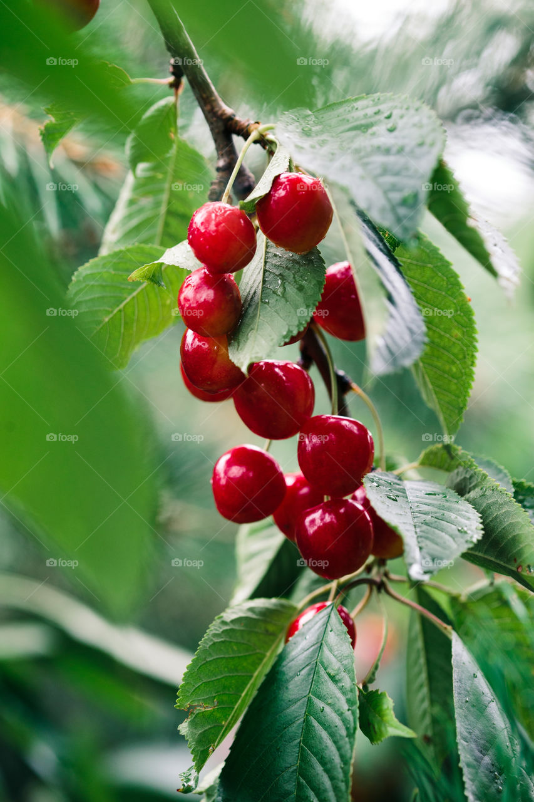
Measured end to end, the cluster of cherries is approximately 4.7 in.
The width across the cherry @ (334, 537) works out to 0.8 in.
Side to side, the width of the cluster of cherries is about 1.9 in.
